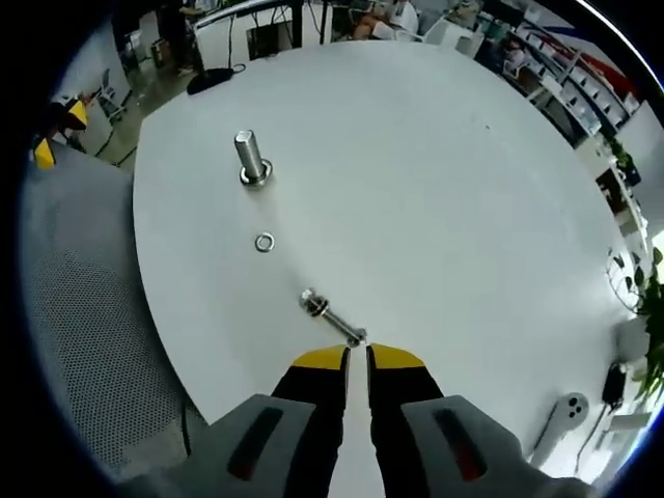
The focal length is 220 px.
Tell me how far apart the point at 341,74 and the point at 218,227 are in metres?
0.366

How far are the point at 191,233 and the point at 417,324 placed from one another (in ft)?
0.798

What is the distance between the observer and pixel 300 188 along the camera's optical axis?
21.9 cm

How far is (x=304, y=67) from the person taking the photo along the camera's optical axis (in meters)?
0.331

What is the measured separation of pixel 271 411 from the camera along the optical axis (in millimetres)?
52

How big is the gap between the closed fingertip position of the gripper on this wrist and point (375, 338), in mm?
53

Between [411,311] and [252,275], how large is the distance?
14.6 cm

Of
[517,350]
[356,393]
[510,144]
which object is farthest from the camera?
[510,144]

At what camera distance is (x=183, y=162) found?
0.223 meters

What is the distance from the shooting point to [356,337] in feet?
0.565

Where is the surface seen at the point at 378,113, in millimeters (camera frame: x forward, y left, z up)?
(280, -45, 204)

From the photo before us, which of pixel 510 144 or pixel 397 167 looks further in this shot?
pixel 510 144

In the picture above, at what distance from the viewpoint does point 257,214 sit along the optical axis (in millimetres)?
204

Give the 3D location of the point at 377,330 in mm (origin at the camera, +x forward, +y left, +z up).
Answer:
(178, -25, -68)

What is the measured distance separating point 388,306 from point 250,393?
14.6 centimetres

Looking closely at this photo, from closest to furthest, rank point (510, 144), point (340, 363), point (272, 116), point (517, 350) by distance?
1. point (340, 363)
2. point (517, 350)
3. point (272, 116)
4. point (510, 144)

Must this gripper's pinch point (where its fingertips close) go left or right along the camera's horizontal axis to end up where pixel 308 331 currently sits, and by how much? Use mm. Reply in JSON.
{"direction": "left", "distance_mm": 44}

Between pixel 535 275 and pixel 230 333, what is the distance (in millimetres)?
362

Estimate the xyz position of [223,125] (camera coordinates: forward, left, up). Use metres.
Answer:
(0.251, 0.186, 0.188)

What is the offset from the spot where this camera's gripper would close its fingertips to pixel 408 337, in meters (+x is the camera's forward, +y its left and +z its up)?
(0.050, -0.042, -0.021)

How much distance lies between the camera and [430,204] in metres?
0.228

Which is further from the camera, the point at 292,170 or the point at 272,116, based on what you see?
the point at 272,116

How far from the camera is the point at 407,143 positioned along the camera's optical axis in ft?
0.855

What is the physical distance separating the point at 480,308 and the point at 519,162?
309 mm

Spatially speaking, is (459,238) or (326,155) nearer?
(459,238)

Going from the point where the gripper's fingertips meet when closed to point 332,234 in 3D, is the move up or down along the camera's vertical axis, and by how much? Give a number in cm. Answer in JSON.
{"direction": "up", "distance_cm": 7.0}

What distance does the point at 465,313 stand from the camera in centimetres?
18.9
